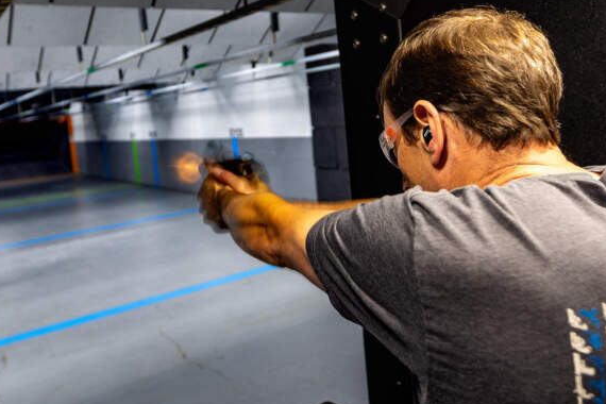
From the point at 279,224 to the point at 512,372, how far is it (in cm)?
48

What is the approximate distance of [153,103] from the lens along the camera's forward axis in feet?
43.2

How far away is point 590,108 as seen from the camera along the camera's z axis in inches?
46.1

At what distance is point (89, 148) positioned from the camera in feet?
58.2

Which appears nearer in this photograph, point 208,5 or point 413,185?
point 413,185

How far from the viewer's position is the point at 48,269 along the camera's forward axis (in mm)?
5955

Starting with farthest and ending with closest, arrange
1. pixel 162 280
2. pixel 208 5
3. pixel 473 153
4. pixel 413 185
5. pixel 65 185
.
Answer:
pixel 65 185, pixel 162 280, pixel 208 5, pixel 413 185, pixel 473 153

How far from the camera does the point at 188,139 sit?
39.0ft

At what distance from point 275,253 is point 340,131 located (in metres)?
6.59

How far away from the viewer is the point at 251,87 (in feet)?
31.6

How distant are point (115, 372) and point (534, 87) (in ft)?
10.4

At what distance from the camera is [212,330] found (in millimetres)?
4011

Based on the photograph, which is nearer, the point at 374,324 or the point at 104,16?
the point at 374,324

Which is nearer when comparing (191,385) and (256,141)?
(191,385)

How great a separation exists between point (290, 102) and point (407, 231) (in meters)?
8.16

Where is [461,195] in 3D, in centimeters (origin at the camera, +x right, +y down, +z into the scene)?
(21, -1, 78)

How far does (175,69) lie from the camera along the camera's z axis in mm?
7720

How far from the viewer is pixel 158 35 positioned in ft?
18.9

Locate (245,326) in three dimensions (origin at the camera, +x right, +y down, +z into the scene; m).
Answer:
(-0.43, 0.92, 4.05)

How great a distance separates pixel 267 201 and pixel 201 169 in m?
0.50

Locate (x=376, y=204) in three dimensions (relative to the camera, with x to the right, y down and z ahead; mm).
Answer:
(104, 5, 815)

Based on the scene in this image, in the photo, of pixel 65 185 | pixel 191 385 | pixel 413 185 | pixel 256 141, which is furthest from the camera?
pixel 65 185

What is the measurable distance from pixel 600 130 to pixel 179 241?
20.6 feet
